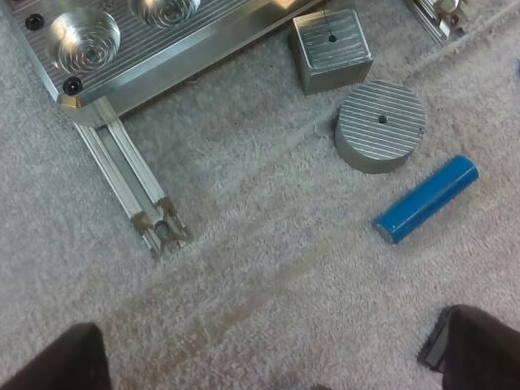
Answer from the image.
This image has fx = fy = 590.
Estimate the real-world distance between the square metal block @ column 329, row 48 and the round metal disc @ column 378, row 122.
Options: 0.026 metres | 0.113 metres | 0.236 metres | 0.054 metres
0.054 metres
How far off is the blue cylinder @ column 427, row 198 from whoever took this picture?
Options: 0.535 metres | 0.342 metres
0.342 metres
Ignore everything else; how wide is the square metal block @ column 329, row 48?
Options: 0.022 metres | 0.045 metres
0.045 metres
